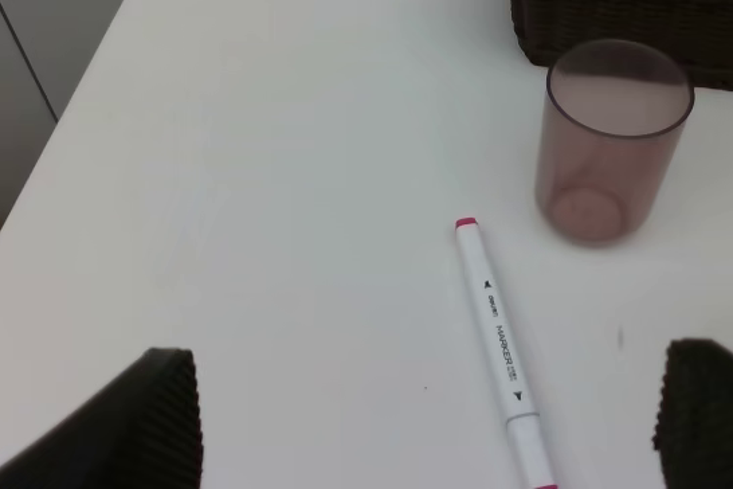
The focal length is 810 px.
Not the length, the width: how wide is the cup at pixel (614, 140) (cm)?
5.8 cm

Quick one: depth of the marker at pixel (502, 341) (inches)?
14.2 in

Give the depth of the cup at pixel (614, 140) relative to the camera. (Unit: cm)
34.0 cm

